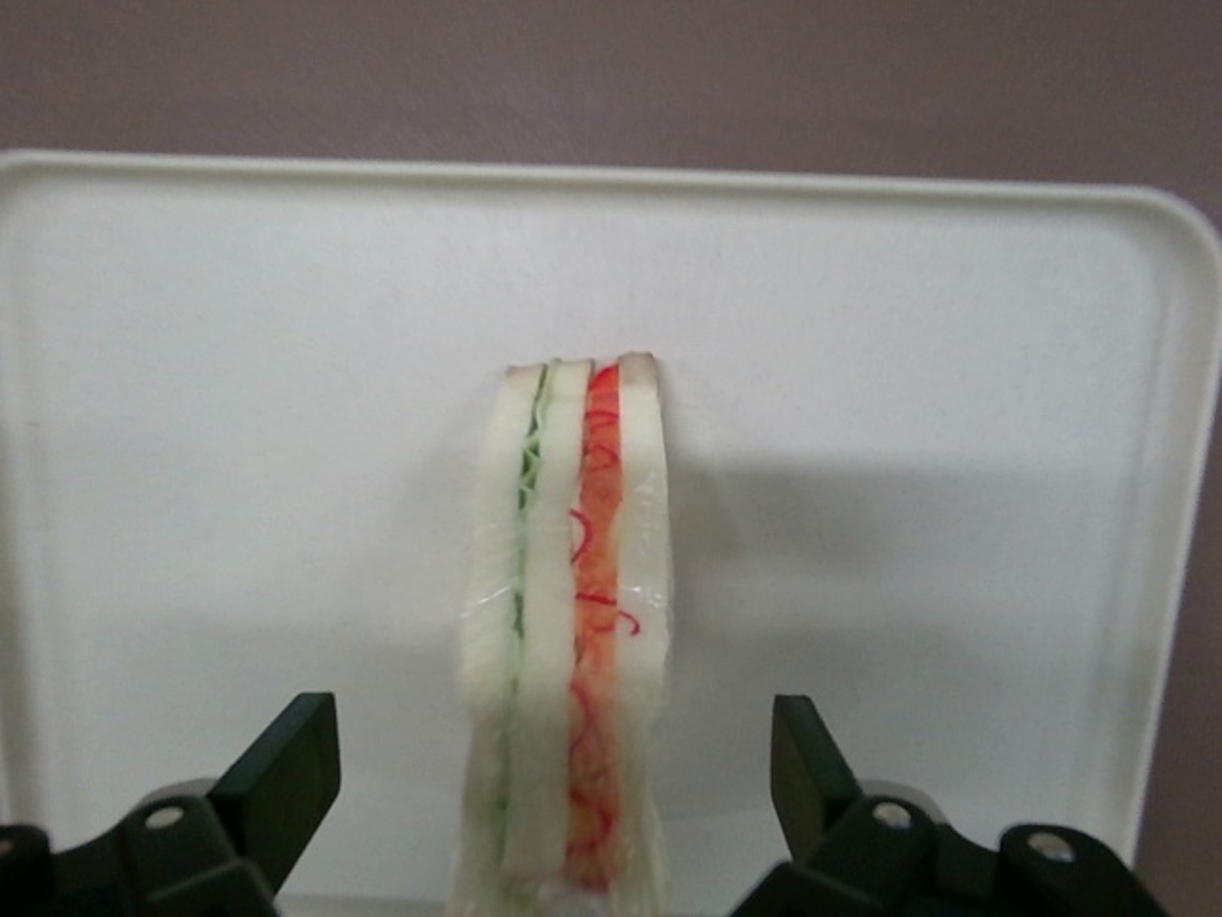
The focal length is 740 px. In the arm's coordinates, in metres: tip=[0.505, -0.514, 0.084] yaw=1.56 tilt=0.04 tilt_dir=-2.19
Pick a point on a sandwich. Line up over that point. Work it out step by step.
Sandwich: at (573, 612)
Spot straight below the gripper: (561, 705)
Offset right in the image: about 0.003 m
Offset up in the image: about 0.019 m
Image right, in the arm's axes = (cos(yaw), sin(yaw)) = (cos(1.56), sin(1.56)) = (0.011, 1.000)
Image up, in the arm's axes = (-sin(yaw), cos(yaw)) = (-1.000, 0.011)
Move = offset right * image right + offset up * image up = 0.003 * (0.011, 1.000) + 0.019 * (-1.000, 0.011) = (-0.019, 0.003) m
Target = tip + move = (0.505, -0.514) + (-0.019, 0.003) = (0.486, -0.511) m
Length of the move = sqrt((-0.019)^2 + 0.003^2) = 0.019 m
Already lined up (within 0.02 m)? 0.019 < 0.02, so yes
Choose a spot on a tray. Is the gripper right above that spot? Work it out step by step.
Tray: at (230, 383)
Spot straight below the gripper: (561, 705)
Offset right in the image: about -0.111 m
Offset up in the image: about 0.070 m
Image right, in the arm's axes = (cos(yaw), sin(yaw)) = (cos(1.56), sin(1.56)) = (0.011, 1.000)
Image up, in the arm's axes = (-sin(yaw), cos(yaw)) = (-1.000, 0.011)
Move = offset right * image right + offset up * image up = -0.111 * (0.011, 1.000) + 0.070 * (-1.000, 0.011) = (-0.071, -0.110) m
Target = tip + move = (0.505, -0.514) + (-0.071, -0.110) = (0.434, -0.624) m
Length of the move = sqrt((-0.071)^2 + (-0.110)^2) = 0.131 m
Lined up (within 0.02 m)? 0.131 >= 0.02, so no
